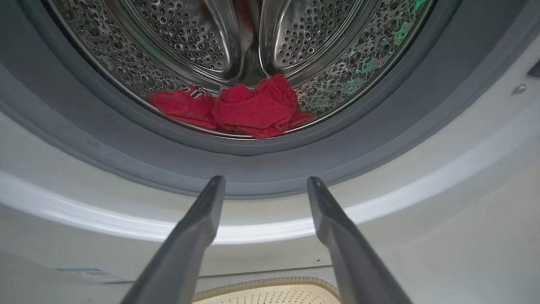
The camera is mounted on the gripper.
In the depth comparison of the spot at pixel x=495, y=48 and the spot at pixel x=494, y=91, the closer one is the spot at pixel x=495, y=48.
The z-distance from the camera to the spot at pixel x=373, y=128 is 18.4 centimetres.
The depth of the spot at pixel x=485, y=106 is 14.8 centimetres.
